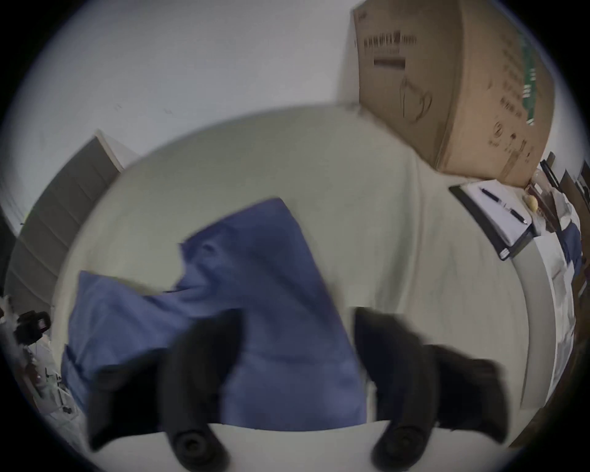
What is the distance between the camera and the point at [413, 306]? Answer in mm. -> 140mm.
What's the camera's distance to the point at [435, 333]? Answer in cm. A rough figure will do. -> 12cm.
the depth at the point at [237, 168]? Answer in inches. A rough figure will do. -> 13in.
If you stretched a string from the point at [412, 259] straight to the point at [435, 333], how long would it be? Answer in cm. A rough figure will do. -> 9cm.
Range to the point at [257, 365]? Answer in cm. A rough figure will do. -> 13cm.
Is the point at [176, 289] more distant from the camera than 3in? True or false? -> True.
